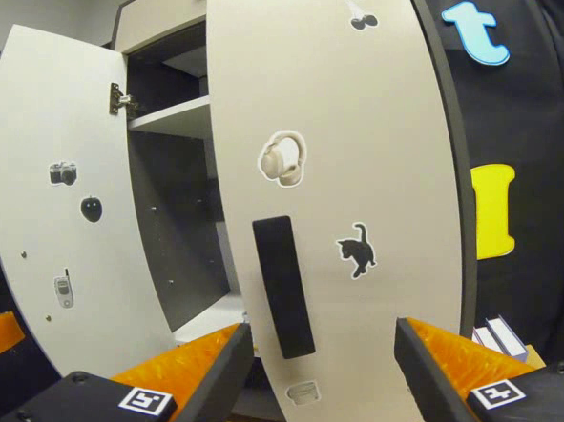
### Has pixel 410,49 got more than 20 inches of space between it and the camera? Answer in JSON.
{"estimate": false}

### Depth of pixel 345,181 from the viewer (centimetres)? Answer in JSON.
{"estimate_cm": 30.1}

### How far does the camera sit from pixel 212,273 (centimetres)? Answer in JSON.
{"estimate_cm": 69.9}

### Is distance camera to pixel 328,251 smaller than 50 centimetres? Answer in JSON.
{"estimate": true}

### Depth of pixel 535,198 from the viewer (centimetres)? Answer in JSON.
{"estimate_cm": 71.5}

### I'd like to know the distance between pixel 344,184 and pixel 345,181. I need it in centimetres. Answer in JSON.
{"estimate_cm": 0.3}

